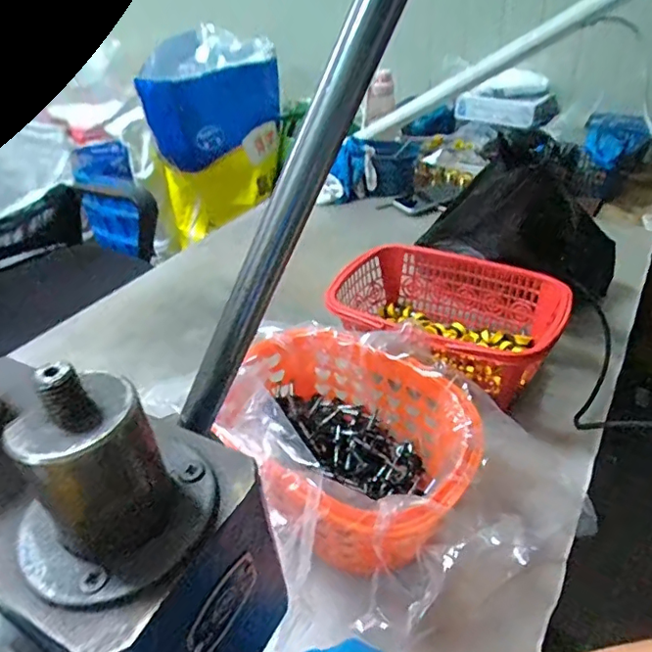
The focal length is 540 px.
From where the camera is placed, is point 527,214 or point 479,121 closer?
point 527,214

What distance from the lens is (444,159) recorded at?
1.254m

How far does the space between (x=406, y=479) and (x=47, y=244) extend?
61.81 inches

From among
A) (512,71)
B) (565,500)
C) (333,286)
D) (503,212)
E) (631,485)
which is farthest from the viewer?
(512,71)

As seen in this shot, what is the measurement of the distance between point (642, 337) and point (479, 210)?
0.816 metres

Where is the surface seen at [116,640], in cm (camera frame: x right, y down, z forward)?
(-5.0, 7.5, 12.9)

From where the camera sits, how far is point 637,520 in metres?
1.225

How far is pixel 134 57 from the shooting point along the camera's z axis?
6.457ft

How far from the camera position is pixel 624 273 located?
1147 mm

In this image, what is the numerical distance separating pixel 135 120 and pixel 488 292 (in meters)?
1.231

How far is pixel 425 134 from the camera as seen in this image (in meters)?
1.475

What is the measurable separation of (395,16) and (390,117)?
138.5 cm

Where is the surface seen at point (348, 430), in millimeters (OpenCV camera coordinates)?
(24, 113, 587)

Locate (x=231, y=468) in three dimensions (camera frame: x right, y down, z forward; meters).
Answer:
(-0.029, 0.044, 0.168)

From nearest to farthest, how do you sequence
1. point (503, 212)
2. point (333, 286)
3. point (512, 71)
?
point (333, 286) < point (503, 212) < point (512, 71)

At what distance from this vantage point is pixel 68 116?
2.005 m

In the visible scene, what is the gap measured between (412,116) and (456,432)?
1.164 metres

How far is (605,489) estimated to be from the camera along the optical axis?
4.092 feet

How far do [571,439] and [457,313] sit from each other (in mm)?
238

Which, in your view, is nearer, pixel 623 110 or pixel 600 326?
pixel 600 326

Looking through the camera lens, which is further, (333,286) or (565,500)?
(333,286)

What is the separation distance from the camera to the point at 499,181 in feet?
2.382

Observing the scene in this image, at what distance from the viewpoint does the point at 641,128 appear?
1.081 metres
